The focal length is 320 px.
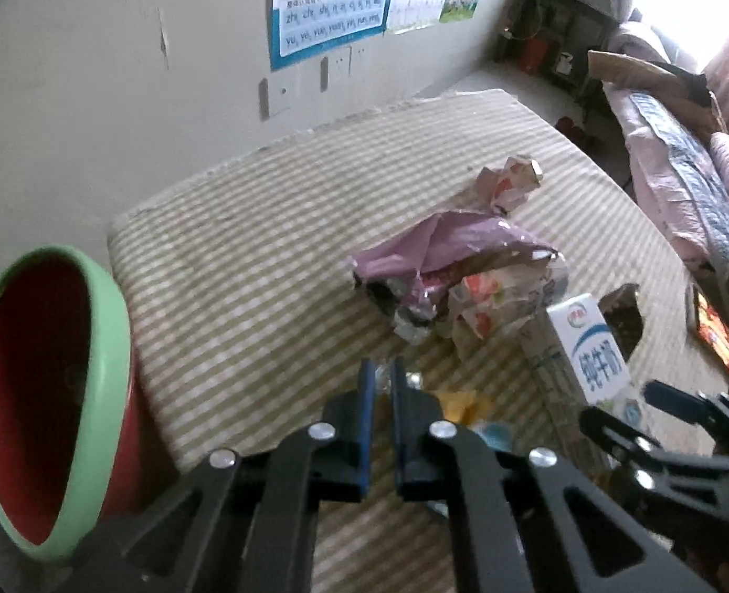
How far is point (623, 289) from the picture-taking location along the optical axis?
0.613ft

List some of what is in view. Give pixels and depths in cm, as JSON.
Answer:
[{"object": "small yellow wrapper", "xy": [461, 409], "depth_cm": 17.3}]

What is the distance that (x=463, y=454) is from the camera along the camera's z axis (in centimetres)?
6.9

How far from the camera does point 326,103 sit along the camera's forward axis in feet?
2.17

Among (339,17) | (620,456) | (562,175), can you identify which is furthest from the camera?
(339,17)

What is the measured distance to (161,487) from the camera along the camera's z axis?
0.476 feet

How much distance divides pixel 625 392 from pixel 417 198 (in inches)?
8.47

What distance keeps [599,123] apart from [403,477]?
2200 mm

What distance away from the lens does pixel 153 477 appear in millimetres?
147

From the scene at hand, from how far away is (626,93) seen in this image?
29.61 inches

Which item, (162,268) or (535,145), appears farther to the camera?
(535,145)

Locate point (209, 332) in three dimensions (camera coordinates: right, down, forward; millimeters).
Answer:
(-97, 23, 185)

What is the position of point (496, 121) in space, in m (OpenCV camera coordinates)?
(0.165, -0.222, 0.341)

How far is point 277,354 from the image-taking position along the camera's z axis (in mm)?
184

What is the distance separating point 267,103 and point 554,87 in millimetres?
2124

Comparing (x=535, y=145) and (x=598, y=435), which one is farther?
(x=535, y=145)

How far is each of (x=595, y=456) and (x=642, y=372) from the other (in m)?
0.13

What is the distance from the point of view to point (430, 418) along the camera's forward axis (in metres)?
0.09
